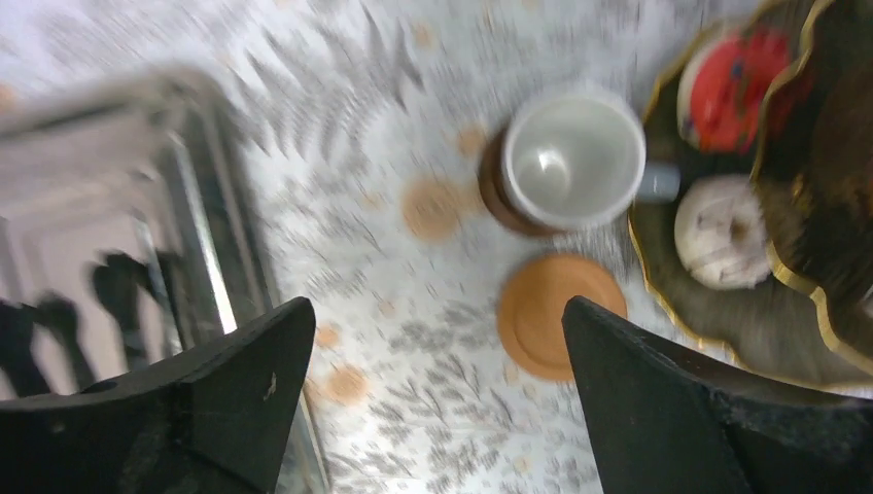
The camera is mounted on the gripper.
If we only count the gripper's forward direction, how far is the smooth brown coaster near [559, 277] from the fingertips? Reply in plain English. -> The smooth brown coaster near [559, 277] lies ahead of the gripper tips, along the gripper axis, by 10.5 cm.
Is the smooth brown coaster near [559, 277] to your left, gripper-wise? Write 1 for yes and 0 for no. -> 0
